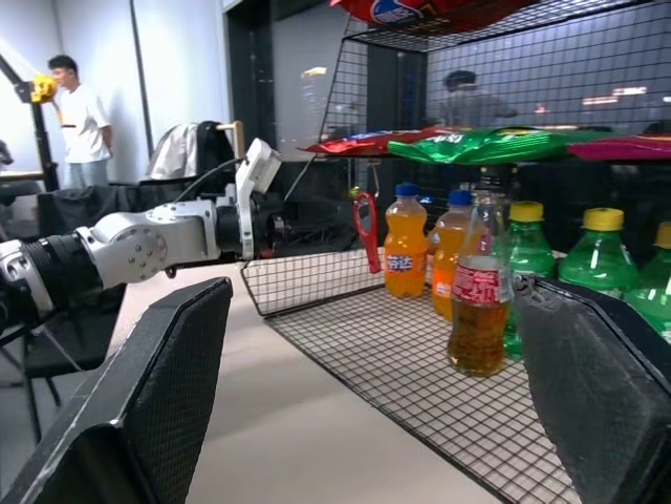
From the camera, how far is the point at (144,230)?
0.359 m.
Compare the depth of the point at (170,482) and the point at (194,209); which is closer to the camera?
The point at (170,482).
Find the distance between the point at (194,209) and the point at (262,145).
0.091 m.
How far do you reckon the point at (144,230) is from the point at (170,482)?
0.329 m.
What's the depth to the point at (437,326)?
0.496 m.
